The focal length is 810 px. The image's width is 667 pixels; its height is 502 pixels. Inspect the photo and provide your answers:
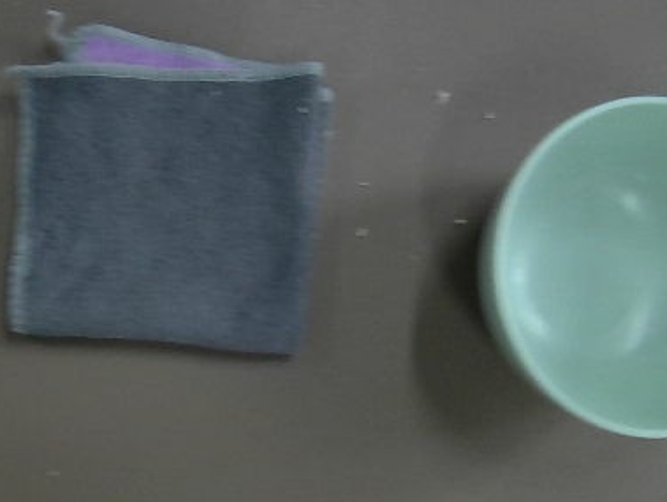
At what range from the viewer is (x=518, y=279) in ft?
1.21

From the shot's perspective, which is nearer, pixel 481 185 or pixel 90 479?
pixel 90 479

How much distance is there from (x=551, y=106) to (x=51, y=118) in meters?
0.23

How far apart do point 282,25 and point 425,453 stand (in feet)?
0.66

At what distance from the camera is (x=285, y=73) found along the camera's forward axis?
35.2 centimetres

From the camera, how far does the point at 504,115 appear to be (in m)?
0.39

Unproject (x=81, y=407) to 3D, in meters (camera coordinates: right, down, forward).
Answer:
(-0.105, 0.065, 0.329)

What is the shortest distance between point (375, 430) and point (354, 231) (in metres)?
0.09

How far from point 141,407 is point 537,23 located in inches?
9.93

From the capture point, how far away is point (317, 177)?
14.10 inches

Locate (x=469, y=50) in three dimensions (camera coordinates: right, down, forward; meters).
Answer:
(0.061, -0.091, 0.388)

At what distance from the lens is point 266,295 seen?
13.45 inches

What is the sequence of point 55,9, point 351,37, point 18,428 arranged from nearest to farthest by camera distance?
1. point 18,428
2. point 55,9
3. point 351,37

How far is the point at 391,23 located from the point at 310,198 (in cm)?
9.2

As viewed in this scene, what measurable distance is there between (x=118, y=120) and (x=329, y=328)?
0.416 ft

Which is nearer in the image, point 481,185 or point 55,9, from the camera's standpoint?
point 55,9

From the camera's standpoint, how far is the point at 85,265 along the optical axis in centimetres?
32.4

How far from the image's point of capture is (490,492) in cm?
36.7

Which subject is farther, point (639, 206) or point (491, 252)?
point (639, 206)

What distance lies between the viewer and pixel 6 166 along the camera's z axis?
333mm

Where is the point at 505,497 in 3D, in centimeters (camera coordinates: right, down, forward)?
(7.7, 11.1, 36.8)

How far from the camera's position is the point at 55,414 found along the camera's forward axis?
0.33 metres

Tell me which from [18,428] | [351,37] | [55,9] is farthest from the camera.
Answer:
[351,37]
